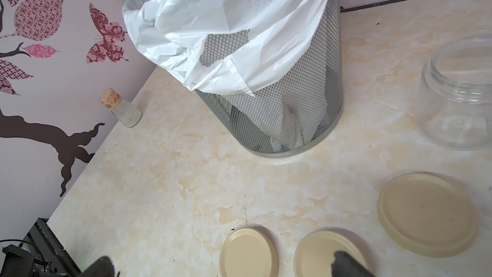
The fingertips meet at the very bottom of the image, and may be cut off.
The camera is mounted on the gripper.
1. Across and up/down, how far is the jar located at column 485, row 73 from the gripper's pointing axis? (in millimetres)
275 mm right, then 41 mm up
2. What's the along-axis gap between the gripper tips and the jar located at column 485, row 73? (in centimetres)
17.9 cm
